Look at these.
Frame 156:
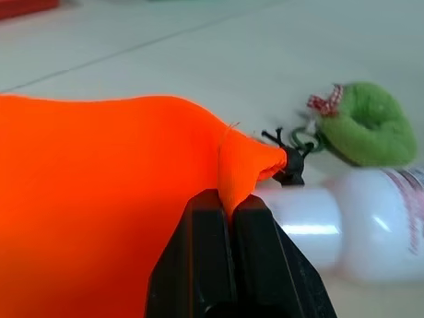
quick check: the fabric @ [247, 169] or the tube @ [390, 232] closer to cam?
the fabric
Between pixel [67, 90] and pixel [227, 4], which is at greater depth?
pixel [227, 4]
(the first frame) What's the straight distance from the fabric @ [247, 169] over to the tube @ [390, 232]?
6.6 cm
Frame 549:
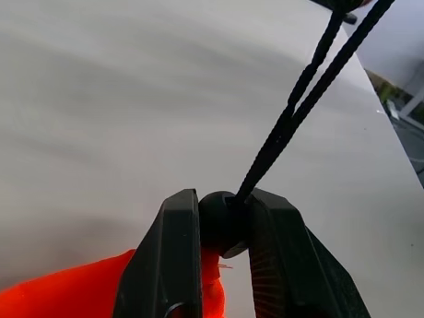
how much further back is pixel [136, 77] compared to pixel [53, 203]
8.3 cm
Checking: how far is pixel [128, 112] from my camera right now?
18.9 cm
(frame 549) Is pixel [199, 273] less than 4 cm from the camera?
no
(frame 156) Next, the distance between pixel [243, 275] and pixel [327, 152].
18.0 cm
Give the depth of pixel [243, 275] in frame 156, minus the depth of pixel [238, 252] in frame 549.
-3.5 cm
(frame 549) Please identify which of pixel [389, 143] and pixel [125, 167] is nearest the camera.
pixel [125, 167]
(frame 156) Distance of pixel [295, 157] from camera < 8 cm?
no
